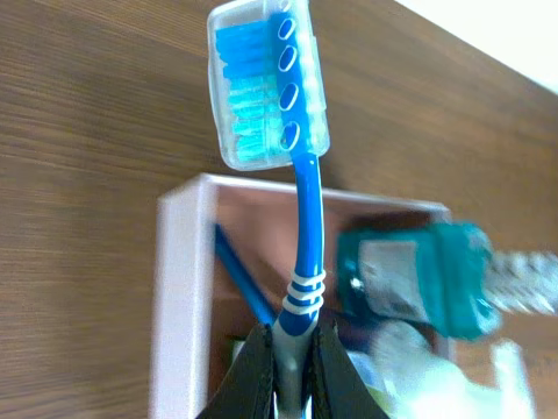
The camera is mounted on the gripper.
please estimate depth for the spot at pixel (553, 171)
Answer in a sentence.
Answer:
The distance between the lens and the spot at pixel (553, 171) is 0.576 meters.
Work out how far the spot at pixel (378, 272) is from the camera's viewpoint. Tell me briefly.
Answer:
The depth of the spot at pixel (378, 272) is 0.286 meters.
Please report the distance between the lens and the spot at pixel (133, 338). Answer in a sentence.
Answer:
From where the picture was taken, the spot at pixel (133, 338) is about 0.253 meters away.
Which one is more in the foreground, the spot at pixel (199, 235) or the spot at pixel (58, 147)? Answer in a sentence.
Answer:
Weighing the spot at pixel (199, 235) against the spot at pixel (58, 147) for camera distance, the nearer is the spot at pixel (199, 235).
